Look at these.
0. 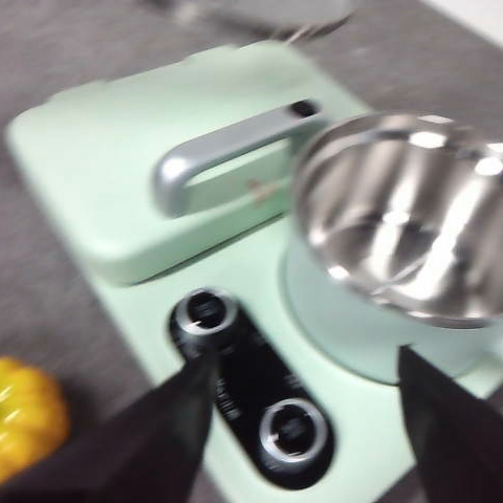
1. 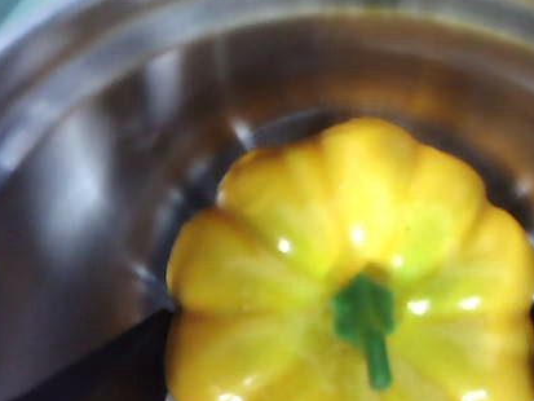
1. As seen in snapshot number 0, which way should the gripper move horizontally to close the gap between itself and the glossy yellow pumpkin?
Left.
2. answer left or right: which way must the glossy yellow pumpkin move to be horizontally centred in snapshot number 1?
Left.
